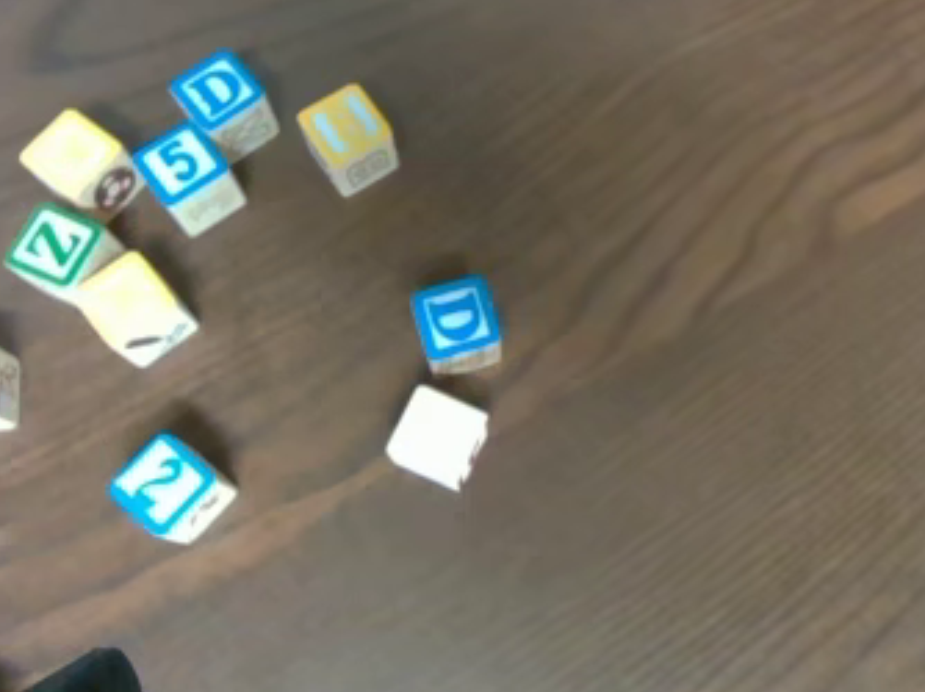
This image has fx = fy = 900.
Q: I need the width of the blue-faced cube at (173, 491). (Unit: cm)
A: around 3.8 cm
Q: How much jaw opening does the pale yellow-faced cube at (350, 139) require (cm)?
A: around 3.2 cm
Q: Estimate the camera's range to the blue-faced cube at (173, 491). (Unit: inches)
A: around 13.6 in
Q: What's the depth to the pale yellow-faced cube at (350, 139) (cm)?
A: around 39.0 cm
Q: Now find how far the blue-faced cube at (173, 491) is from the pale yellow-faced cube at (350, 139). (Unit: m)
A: around 0.165 m
